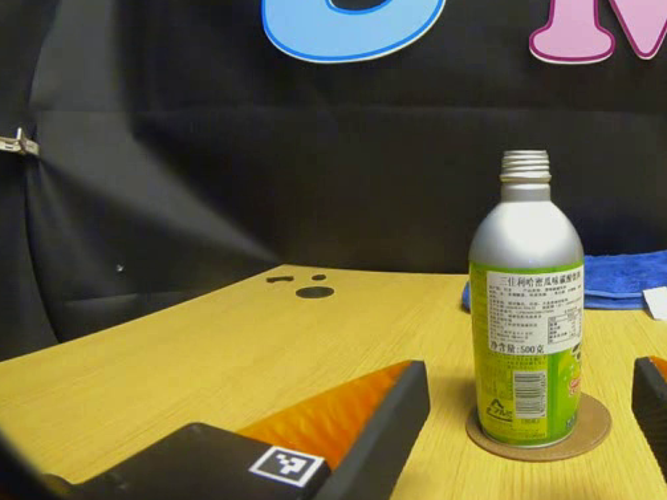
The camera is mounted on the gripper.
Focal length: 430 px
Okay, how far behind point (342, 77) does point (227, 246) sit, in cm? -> 16.2 centimetres
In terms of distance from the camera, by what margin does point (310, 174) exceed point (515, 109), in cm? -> 13.7 centimetres
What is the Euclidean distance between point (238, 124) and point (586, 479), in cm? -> 62.8 centimetres
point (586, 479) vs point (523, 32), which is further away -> point (523, 32)
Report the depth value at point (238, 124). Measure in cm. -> 61.5 centimetres
